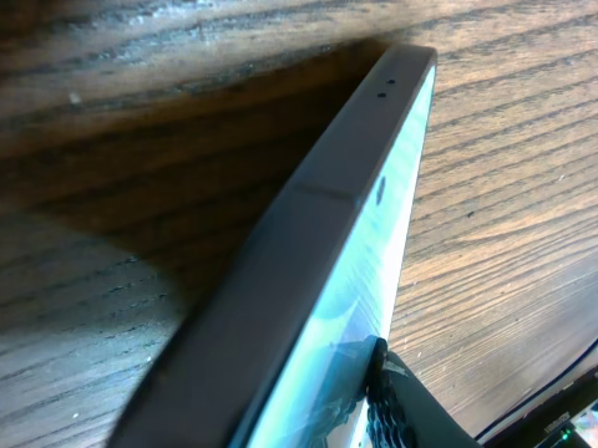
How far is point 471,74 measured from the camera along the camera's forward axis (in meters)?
0.083

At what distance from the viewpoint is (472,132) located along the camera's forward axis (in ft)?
0.311

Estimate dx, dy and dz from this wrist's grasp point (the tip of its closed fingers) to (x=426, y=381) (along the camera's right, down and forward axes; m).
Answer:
(0.057, 0.043, 0.098)

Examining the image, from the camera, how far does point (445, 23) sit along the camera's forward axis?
0.238ft

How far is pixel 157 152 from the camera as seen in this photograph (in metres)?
0.063

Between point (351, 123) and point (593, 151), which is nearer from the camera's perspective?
point (351, 123)

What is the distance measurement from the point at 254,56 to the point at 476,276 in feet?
0.400

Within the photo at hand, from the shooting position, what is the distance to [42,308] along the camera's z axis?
71 millimetres

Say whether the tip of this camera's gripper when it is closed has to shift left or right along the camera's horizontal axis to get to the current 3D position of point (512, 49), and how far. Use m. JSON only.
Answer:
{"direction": "right", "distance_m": 0.040}

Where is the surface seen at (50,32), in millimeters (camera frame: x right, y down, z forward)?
(-29, -22, 49)

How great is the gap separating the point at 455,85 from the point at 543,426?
0.506m

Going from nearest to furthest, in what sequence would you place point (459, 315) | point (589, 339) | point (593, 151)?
point (593, 151)
point (459, 315)
point (589, 339)

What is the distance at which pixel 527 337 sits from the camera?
0.787ft

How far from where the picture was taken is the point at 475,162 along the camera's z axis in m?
0.103

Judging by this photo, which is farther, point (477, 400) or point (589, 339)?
point (589, 339)

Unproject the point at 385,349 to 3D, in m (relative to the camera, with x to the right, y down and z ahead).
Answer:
(0.019, 0.028, 0.089)

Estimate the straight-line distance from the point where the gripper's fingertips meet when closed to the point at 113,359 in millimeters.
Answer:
45

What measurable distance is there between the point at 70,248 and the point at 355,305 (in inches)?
1.84

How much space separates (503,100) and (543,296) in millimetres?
154

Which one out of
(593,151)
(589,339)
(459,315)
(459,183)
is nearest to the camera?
(459,183)

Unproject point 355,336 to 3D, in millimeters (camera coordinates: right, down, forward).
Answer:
(10, 20, 72)

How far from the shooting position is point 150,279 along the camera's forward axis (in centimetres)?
7.8

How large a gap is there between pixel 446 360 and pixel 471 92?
143mm

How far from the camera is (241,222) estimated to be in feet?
0.260

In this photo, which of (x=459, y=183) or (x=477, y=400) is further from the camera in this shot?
(x=477, y=400)

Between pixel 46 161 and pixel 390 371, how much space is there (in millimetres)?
68

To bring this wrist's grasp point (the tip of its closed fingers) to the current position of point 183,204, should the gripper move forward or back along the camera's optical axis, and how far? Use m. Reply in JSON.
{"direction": "back", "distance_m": 0.024}
